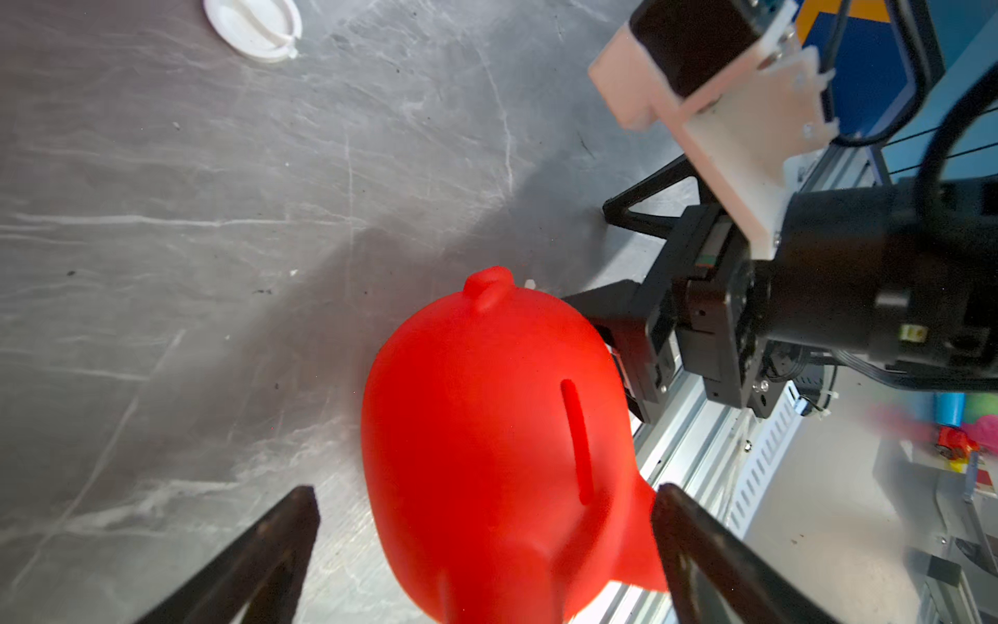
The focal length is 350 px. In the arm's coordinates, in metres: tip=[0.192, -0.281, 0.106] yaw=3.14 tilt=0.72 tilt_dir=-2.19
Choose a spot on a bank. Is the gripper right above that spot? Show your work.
Bank: at (486, 431)
Going straight down, the gripper lands at: (488, 504)
Offset right in the picture: about -0.002 m
Offset up in the picture: about 0.019 m
Picture right, in the arm's axes = (cos(yaw), sin(yaw)) = (cos(3.14), sin(3.14)) = (-1.000, 0.002)
Picture up, in the arm's axes = (-sin(yaw), cos(yaw)) = (-0.002, -1.000)
Move = offset right * picture right + offset up * picture up = -0.002 * (-1.000, 0.002) + 0.019 * (-0.002, -1.000) = (0.002, -0.019) m
Goal = tip + move = (0.192, -0.281) + (0.002, -0.019) = (0.194, -0.300) m
Length of the move = sqrt(0.002^2 + (-0.019)^2) = 0.019 m
Lined up (within 0.02 m)? 0.019 < 0.02, so yes
